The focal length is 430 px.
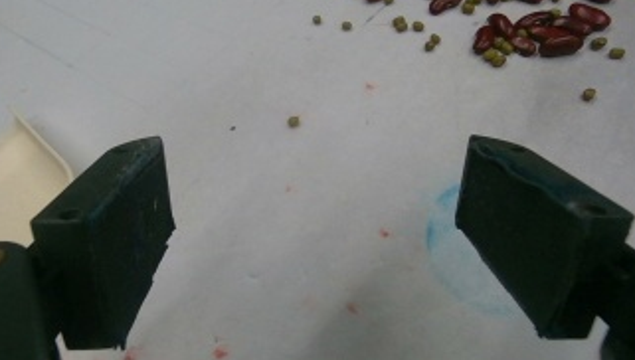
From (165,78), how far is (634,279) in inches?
8.22

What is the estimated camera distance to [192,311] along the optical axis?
5.79 inches

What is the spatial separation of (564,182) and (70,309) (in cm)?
9.7

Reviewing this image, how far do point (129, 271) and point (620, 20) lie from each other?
0.706 feet

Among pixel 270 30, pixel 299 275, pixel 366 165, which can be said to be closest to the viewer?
pixel 299 275

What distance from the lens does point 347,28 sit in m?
0.216

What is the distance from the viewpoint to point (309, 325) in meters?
0.139

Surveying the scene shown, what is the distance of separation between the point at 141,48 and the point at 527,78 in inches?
7.70

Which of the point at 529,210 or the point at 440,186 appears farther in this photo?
the point at 440,186

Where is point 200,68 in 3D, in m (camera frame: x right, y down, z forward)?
(-0.060, -0.057, 0.219)

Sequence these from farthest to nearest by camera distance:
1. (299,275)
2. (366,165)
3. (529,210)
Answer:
(366,165) > (299,275) > (529,210)

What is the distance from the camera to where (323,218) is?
0.525ft

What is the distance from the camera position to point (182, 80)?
0.216 metres

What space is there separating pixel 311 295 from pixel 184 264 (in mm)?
50

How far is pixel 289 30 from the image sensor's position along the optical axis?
0.224 m

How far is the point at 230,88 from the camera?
0.207m

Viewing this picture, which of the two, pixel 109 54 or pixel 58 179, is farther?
pixel 109 54

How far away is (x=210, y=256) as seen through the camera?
15.8 centimetres

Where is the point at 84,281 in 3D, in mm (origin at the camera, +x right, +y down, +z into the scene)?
(-41, 18, 73)

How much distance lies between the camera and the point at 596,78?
0.176 meters

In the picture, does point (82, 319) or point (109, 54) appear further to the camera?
point (109, 54)

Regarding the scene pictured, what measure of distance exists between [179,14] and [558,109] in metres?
0.203

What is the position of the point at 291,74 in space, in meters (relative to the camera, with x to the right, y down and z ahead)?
(-0.013, -0.050, 0.205)
